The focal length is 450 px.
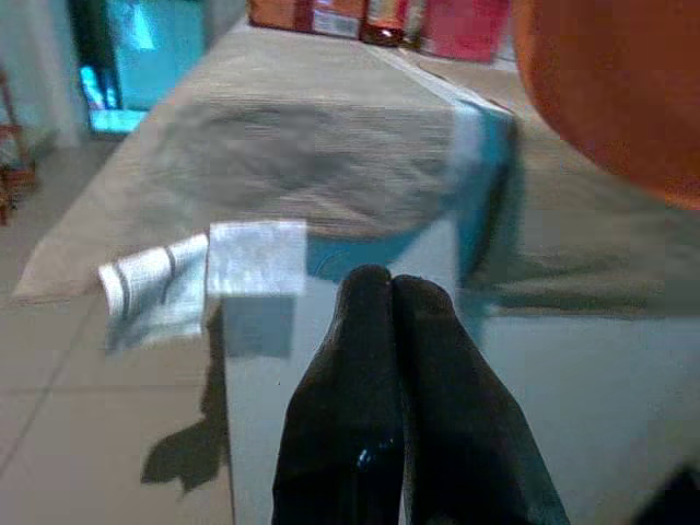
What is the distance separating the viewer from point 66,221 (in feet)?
0.815

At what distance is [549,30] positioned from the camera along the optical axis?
25.1 centimetres

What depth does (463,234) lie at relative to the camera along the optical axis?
353 mm

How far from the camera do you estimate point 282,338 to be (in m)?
0.384

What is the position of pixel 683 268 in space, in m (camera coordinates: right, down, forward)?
(0.307, 0.008, 0.413)

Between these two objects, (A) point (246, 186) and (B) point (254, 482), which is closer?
(A) point (246, 186)

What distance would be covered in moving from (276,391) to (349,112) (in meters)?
0.269

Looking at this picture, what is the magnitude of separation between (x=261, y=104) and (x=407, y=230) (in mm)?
129

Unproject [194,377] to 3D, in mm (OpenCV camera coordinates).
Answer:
(-355, 259, 975)

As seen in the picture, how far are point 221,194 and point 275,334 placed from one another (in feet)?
0.487

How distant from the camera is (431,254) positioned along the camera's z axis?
361 millimetres

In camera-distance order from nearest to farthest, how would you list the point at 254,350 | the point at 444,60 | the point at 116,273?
the point at 116,273
the point at 254,350
the point at 444,60

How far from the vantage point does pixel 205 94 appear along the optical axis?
9.96 inches

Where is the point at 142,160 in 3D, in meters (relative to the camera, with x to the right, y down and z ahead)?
(-0.121, -0.057, 0.251)

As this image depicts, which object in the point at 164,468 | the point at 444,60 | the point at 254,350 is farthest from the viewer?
the point at 164,468

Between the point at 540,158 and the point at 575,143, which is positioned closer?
the point at 575,143

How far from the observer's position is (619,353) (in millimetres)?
476

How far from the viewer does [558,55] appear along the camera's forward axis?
0.252m

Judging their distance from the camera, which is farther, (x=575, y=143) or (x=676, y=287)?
(x=676, y=287)

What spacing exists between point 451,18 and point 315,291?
407mm

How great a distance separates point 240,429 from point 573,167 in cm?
37.9

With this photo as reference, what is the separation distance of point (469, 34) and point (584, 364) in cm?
41.5

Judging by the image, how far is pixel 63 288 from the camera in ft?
0.781
